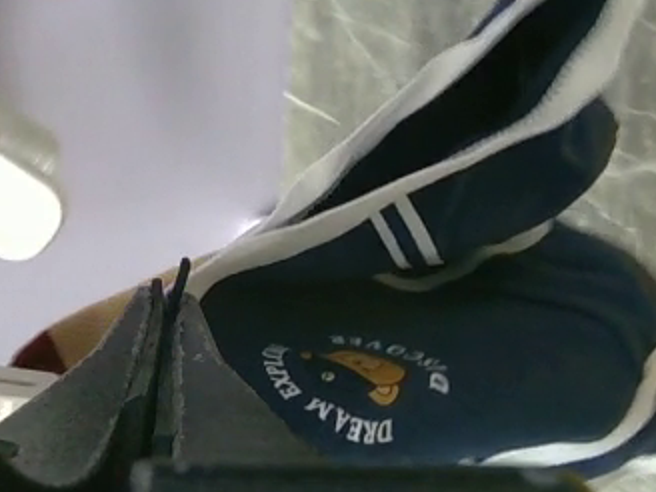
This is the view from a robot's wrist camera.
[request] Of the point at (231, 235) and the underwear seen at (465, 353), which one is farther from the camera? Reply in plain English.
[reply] Farther: the point at (231, 235)
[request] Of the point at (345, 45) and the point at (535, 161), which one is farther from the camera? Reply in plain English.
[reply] Farther: the point at (345, 45)
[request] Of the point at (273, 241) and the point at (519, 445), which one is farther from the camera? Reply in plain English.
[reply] Farther: the point at (519, 445)
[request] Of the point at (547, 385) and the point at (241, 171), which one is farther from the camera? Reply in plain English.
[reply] Farther: the point at (241, 171)
